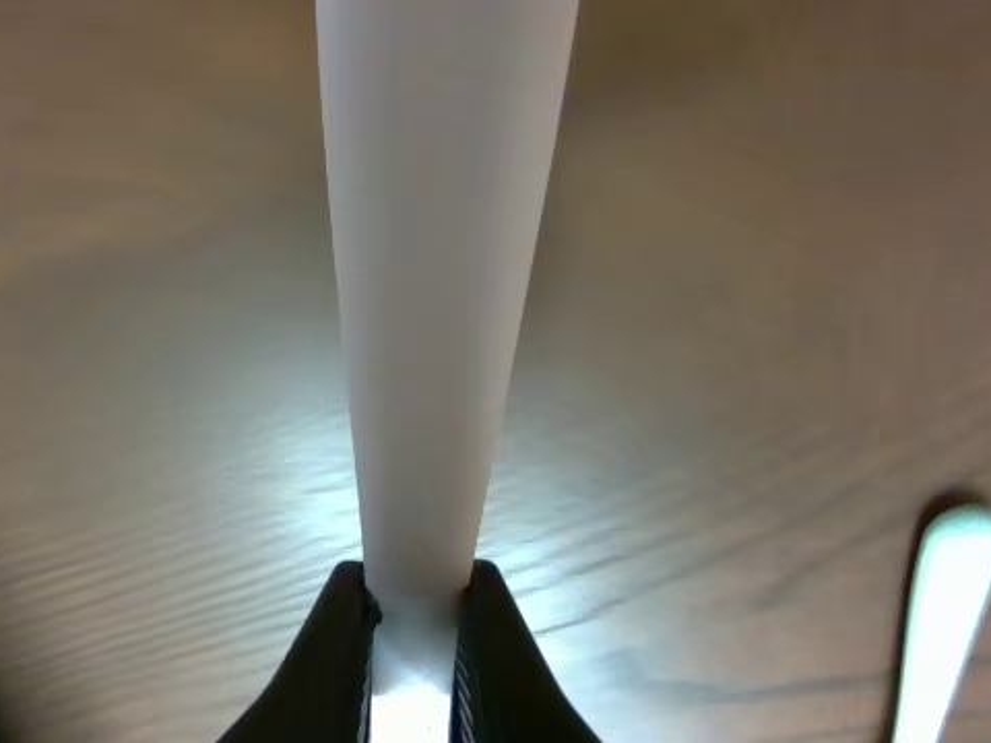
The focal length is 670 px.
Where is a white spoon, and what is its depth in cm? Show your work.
Location: (965, 539)
Edge pixels: (906, 616), (974, 633)
Size in the image = sqrt((974 - 906)^2 + (633 - 616)^2) = 70 px
Actual size ≈ 2.3 cm
Depth = focal length * actual size / size in the image = 670 * 2.3 / 70 = 22.0 cm
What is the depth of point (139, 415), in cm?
20.2
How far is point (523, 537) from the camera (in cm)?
21.1
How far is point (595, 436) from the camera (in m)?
0.197
